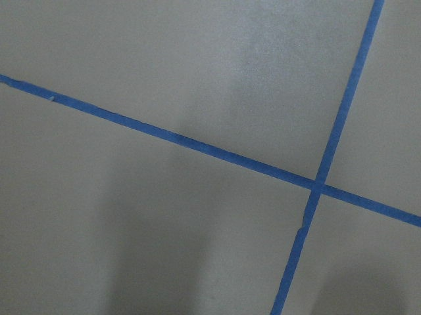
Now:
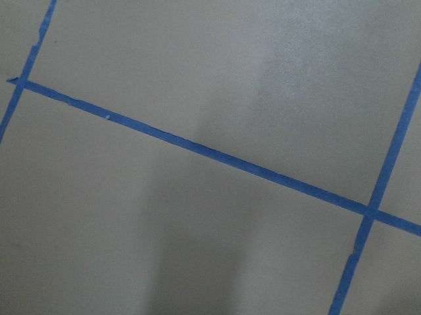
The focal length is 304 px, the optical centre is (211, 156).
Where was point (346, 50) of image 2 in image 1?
[292, 29]
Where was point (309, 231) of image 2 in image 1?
[260, 208]
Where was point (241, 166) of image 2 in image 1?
[192, 146]
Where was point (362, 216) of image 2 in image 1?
[309, 190]
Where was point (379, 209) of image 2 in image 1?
[325, 182]
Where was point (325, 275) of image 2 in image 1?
[276, 249]
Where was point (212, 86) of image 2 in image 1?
[160, 66]
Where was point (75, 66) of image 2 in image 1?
[15, 45]
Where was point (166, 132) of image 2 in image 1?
[114, 114]
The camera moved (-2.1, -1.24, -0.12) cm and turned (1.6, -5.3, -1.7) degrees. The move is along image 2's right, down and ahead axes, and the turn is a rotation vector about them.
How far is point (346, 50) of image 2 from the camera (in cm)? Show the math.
Same point in image 1: (292, 29)
Lens distortion: small
With the camera's turn undone = (292, 29) rotated by (-1.6, 5.3, 1.7) degrees = (326, 38)
Disparity in x = 326 - 346 = -20 px
Pixels from centre = 326 - 211 = 115 px
Depth = (focal length × move right - pixels from centre × move ahead) / disparity = (304 × (-2.1) - 115 × (-0.12)) / (-20) = (-638.4 - (-13.8)) / (-20) = -624.6 / (-20) = 31.2 cm
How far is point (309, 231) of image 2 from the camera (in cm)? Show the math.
Same point in image 1: (260, 208)
Lens distortion: small
With the camera's turn undone = (260, 208) rotated by (-1.6, 5.3, 1.7) degrees = (288, 220)
Disparity in x = 288 - 309 = -21 px
Pixels from centre = 288 - 211 = 77 px
Depth = (focal length × move right - pixels from centre × move ahead) / disparity = (304 × (-2.1) - 77 × (-0.12)) / (-21) = (-638.4 - (-9.24)) / (-21) = -629.16 / (-21) = 30.0 cm
